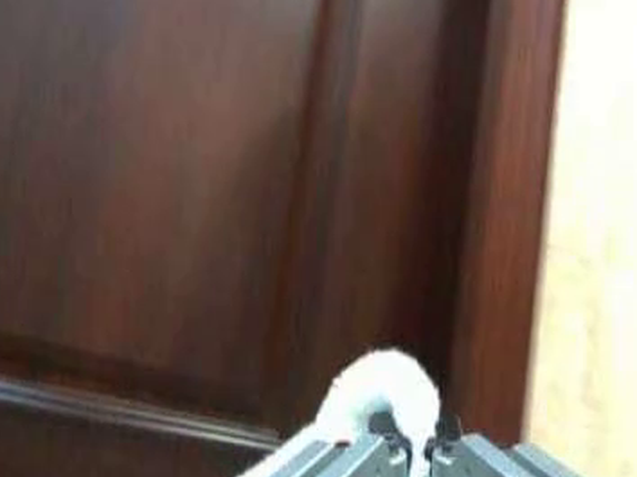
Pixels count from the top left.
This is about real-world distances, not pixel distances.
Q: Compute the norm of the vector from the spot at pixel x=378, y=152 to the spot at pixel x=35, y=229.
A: Best guess: 33.5 centimetres.
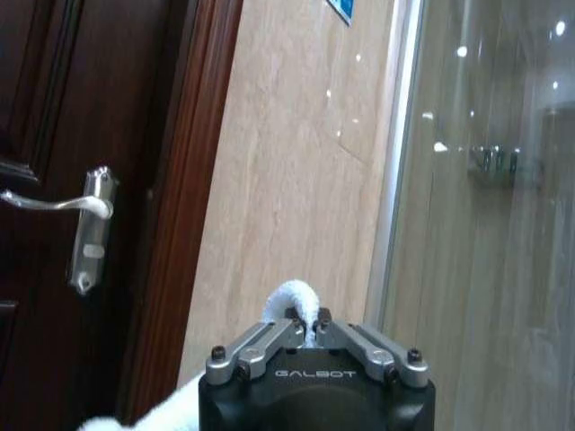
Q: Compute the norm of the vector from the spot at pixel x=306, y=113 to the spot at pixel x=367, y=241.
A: Best guess: 29.5 centimetres.
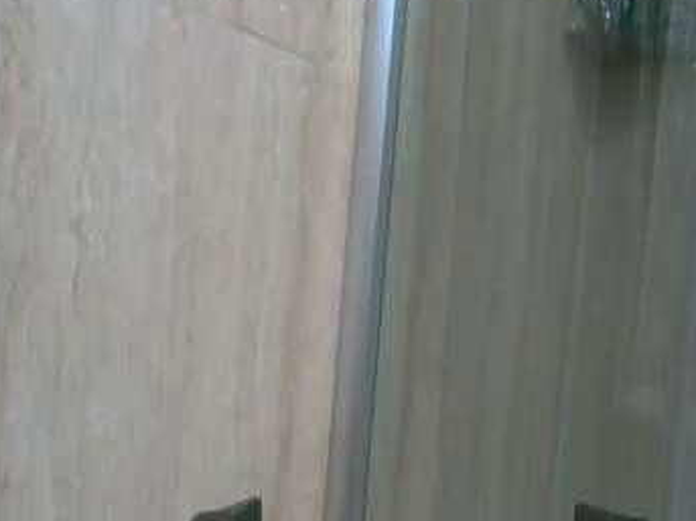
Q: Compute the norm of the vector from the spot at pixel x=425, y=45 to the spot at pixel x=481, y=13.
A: Best guess: 7.5 centimetres.
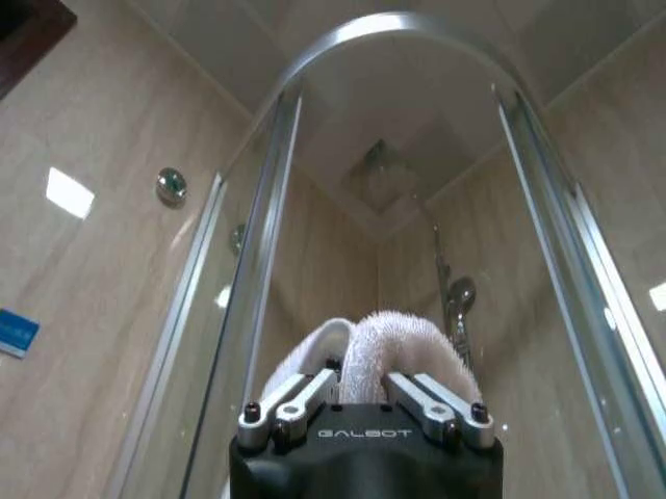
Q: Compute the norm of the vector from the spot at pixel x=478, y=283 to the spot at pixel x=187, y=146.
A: Best guess: 110.7 centimetres.
